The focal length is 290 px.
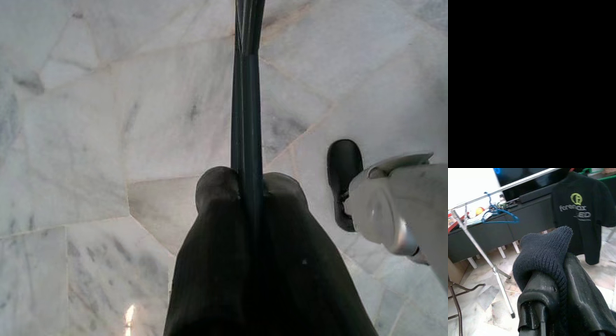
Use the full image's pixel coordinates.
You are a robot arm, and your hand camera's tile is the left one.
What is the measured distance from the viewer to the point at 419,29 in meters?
0.57

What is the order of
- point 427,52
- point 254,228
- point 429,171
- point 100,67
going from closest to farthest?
point 254,228, point 429,171, point 427,52, point 100,67

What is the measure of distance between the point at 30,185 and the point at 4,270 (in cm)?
28.6

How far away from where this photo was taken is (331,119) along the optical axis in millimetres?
615

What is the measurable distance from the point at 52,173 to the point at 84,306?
390 mm

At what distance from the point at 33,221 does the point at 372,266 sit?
0.92 m

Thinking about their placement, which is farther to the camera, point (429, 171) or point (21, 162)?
point (21, 162)

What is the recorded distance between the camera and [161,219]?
72.6 centimetres

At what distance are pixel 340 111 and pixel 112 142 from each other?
56.8cm

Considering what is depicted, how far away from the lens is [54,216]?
2.664 ft

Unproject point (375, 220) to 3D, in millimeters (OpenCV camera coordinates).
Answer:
(159, 54, 305)

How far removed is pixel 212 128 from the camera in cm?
67.6

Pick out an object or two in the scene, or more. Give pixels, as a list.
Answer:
- black hanger (247, 106)

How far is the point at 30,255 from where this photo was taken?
84.2 cm

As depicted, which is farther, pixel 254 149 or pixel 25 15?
pixel 25 15

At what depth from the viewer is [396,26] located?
579mm

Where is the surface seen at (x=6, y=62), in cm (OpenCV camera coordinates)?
(-65.9, -32.1, 83.5)

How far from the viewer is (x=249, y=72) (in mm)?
88
